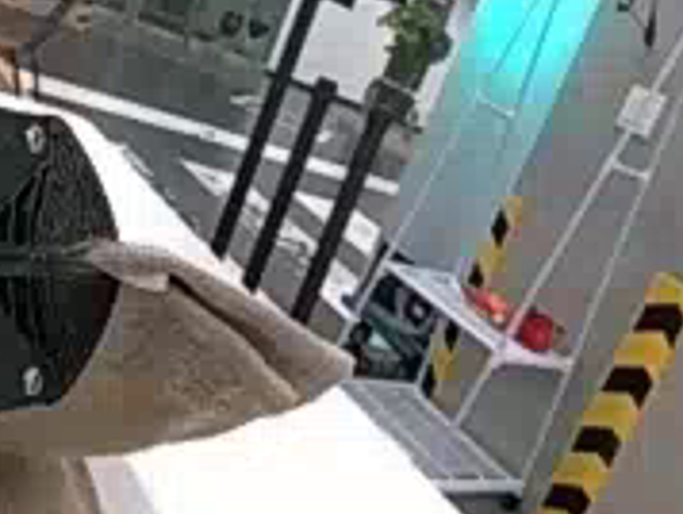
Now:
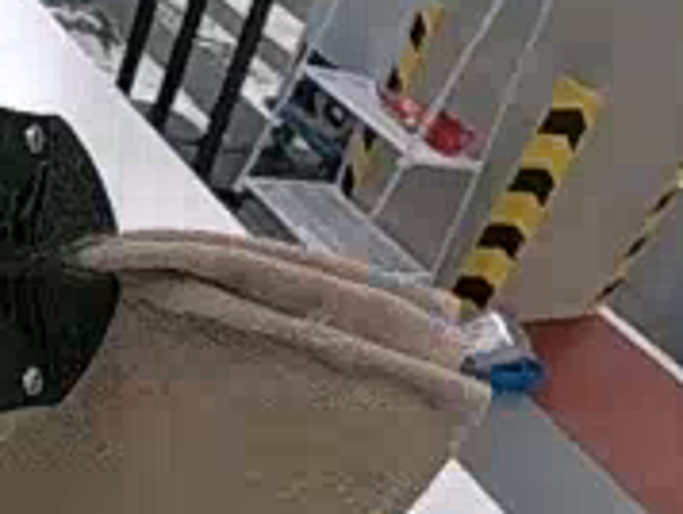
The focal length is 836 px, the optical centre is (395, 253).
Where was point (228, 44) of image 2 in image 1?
[306, 245]
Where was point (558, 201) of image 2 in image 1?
[656, 402]
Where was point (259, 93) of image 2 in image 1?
[337, 293]
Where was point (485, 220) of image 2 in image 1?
[578, 423]
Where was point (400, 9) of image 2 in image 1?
[484, 206]
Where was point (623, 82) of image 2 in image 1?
out of view
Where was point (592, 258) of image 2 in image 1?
out of view
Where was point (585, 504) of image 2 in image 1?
out of view
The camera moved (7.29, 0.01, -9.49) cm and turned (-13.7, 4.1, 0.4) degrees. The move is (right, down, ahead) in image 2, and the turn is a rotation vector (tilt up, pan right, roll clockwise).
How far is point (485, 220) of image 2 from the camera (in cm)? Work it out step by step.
Same point in image 1: (578, 423)
Lens distortion: small
Corrected for the turn = (578, 423) rotated by (13.7, -4.1, -0.4) degrees = (514, 219)
Shift in x = 514 - 485 = 29 px
Pixels from centre = 514 - 395 = 119 px
Depth = (focal length × move right - pixels from centre × move ahead) / shift = (836 × 7.29 - 119 × (-9.49)) / 29 = (6094.44 - (-1129.31)) / 29 = 7223.75 / 29 = 249.1 cm
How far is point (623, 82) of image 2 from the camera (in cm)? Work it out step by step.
Same point in image 1: out of view, so can't triangulate
Depth ≈ 232.7 cm
